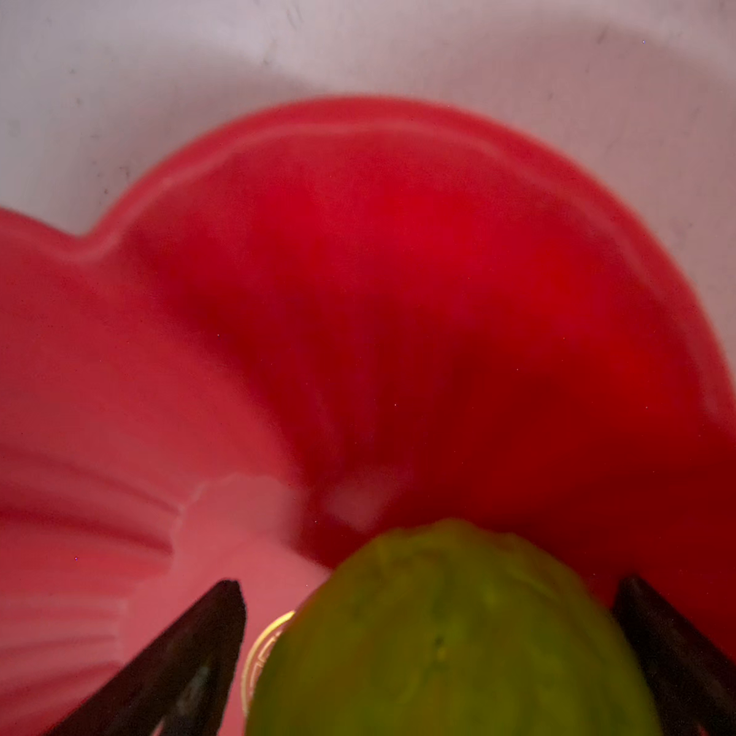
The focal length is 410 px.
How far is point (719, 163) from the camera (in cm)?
9.0
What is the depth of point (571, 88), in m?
0.091
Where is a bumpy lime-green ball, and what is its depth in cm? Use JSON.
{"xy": [450, 635], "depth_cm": 6.5}
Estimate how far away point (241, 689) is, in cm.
11.9
